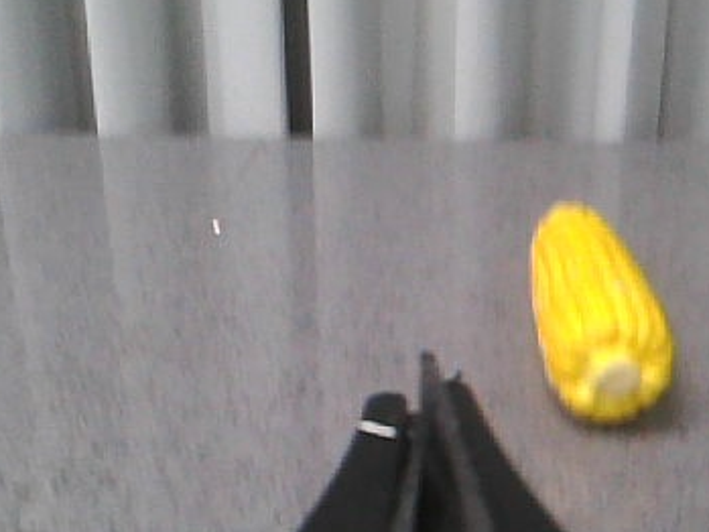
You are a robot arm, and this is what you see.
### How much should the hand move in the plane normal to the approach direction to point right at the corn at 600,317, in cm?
It's 6.9cm to the right and 10.9cm down in the gripper's frame.

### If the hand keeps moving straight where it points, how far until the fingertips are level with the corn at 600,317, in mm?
About 244mm, forward only.

